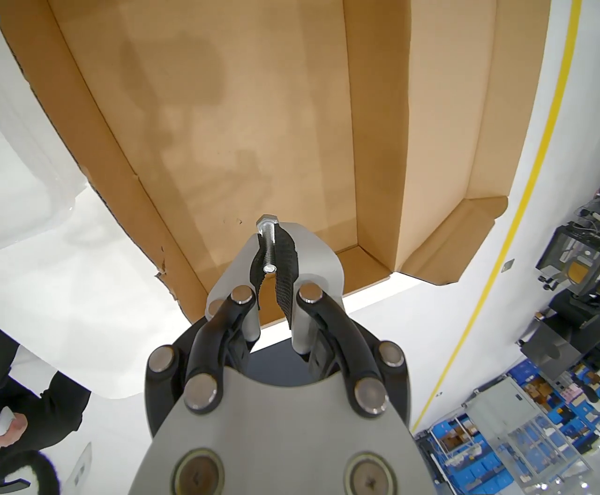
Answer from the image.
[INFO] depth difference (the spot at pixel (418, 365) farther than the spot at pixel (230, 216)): 94.1 inches
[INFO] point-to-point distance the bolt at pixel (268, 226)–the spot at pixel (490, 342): 164.1 inches
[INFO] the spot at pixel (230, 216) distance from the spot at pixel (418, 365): 129.5 inches
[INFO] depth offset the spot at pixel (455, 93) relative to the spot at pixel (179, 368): 5.2 inches
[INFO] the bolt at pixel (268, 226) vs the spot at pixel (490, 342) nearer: the bolt at pixel (268, 226)
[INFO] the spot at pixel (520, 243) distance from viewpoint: 68.2 inches
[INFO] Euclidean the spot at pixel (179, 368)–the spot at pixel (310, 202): 8.0 inches
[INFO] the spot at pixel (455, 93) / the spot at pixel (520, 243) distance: 93.1 inches
